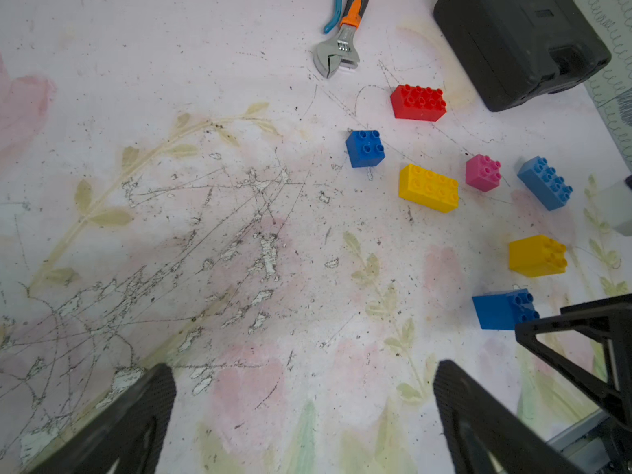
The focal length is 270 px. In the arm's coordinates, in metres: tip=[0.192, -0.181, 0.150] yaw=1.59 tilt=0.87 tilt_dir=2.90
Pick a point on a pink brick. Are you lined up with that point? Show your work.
Pink brick: at (482, 174)
Where the gripper would land if it went straight down: (254, 354)
Offset right in the image ≈ 0.260 m
Offset up in the image ≈ 0.180 m
Image right, in the arm's axes = (cos(yaw), sin(yaw)) = (cos(1.59), sin(1.59)) = (-0.019, 1.000)
Image up, in the arm's axes = (-sin(yaw), cos(yaw)) = (-1.000, -0.019)
Move = offset right × image right + offset up × image up = 0.260 × (-0.019, 1.000) + 0.180 × (-1.000, -0.019) = (-0.185, 0.257) m
New position = tip + move = (0.192, -0.181) + (-0.185, 0.257) = (0.007, 0.076) m
Distance to move = √((-0.185)² + 0.257²) = 0.317 m
Lined up (within 0.02 m)? 0.317 ≥ 0.02, so no
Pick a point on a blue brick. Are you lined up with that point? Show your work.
Blue brick: at (539, 176)
Where the gripper would land if it went straight down: (254, 354)
Offset right in the image ≈ 0.360 m
Offset up in the image ≈ 0.193 m
Image right, in the arm's axes = (cos(yaw), sin(yaw)) = (cos(1.59), sin(1.59)) = (-0.019, 1.000)
Image up, in the arm's axes = (-sin(yaw), cos(yaw)) = (-1.000, -0.019)
Move = offset right × image right + offset up × image up = 0.360 × (-0.019, 1.000) + 0.193 × (-1.000, -0.019) = (-0.200, 0.356) m
New position = tip + move = (0.192, -0.181) + (-0.200, 0.356) = (-0.008, 0.175) m
Distance to move = √((-0.200)² + 0.356²) = 0.408 m
Lined up (within 0.02 m)? 0.408 ≥ 0.02, so no
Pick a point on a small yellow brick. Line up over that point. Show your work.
Small yellow brick: at (428, 188)
Where the gripper would land if it went straight down: (254, 354)
Offset right in the image ≈ 0.174 m
Offset up in the image ≈ 0.150 m
Image right, in the arm's axes = (cos(yaw), sin(yaw)) = (cos(1.59), sin(1.59)) = (-0.019, 1.000)
Image up, in the arm's axes = (-sin(yaw), cos(yaw)) = (-1.000, -0.019)
Move = offset right × image right + offset up × image up = 0.174 × (-0.019, 1.000) + 0.150 × (-1.000, -0.019) = (-0.153, 0.171) m
New position = tip + move = (0.192, -0.181) + (-0.153, 0.171) = (0.039, -0.010) m
Distance to move = √((-0.153)² + 0.171²) = 0.229 m
Lined up before moving (within 0.02 m)? 0.229 ≥ 0.02, so no
